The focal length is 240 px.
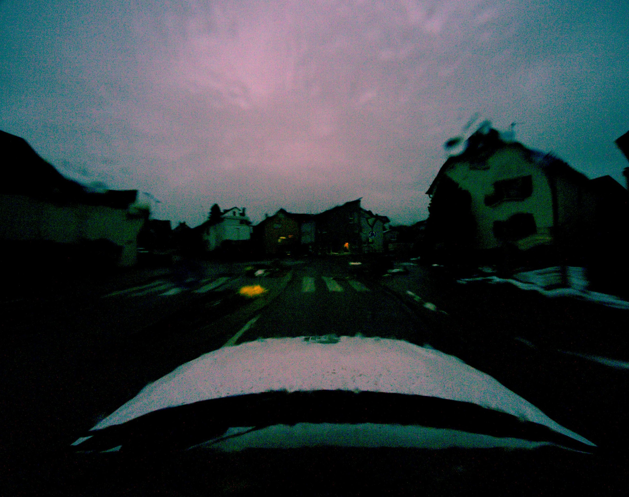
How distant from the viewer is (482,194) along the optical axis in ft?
58.6

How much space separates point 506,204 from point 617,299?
44.7 feet

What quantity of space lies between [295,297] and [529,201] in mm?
17356

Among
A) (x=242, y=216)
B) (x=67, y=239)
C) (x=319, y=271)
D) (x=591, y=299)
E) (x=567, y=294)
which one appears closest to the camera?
(x=591, y=299)

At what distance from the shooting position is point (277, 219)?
5901cm

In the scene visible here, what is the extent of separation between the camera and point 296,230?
60.7 m

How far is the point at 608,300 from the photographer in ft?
17.4

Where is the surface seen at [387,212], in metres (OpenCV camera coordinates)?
(4.47, -2.21, 15.33)

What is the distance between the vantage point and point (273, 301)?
22.5ft

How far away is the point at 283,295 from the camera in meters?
7.41

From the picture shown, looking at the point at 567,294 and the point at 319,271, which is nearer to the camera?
the point at 567,294

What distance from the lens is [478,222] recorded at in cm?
1811

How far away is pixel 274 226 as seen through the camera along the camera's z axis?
5859 centimetres

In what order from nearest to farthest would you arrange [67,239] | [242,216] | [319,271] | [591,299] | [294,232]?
[591,299], [319,271], [67,239], [242,216], [294,232]

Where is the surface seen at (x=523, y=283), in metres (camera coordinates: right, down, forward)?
(6.90, 1.21, 7.94)

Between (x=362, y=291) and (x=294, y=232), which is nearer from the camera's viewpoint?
(x=362, y=291)

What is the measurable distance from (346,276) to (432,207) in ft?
33.8

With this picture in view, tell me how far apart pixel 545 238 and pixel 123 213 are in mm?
31375

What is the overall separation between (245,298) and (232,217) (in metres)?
38.5

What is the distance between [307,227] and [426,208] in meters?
36.1

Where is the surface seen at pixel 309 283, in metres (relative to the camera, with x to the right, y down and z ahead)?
(-0.42, 1.51, 10.04)

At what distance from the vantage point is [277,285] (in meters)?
9.55
